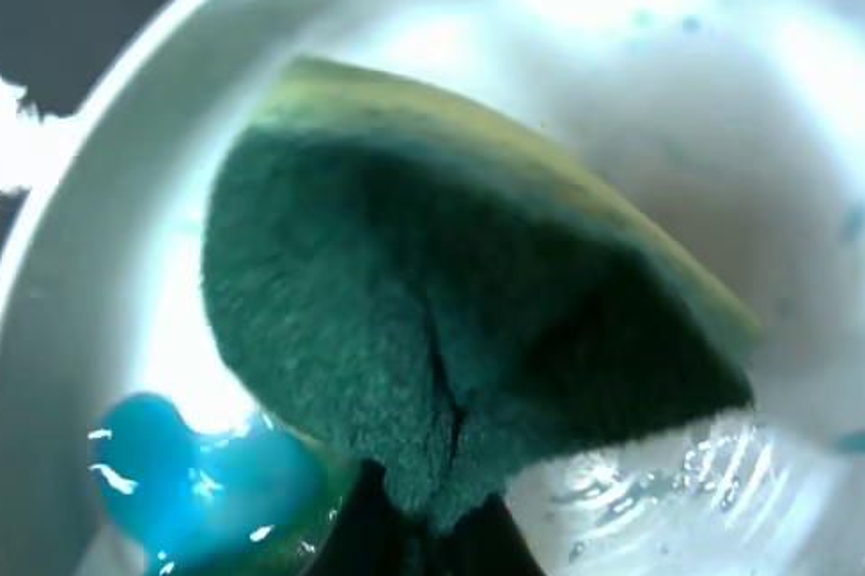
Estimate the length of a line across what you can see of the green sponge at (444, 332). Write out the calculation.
True size ~ 5.8 cm
Edge pixels: (351, 455), (574, 162)
Size in pixels = sqrt((574 - 351)**2 + (455 - 162)**2) = 368 px
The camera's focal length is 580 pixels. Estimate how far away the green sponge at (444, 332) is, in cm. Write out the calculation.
Distance = focal length * true size / size in pixels = 580 * 5.8 / 368 = 9.1 cm
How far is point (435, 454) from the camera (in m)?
0.079
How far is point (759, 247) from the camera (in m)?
0.110
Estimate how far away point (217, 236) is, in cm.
8.9
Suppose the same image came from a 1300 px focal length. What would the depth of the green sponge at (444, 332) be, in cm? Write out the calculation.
Distance = focal length * true size / size in pixels = 1300 * 5.8 / 368 = 20.5 cm
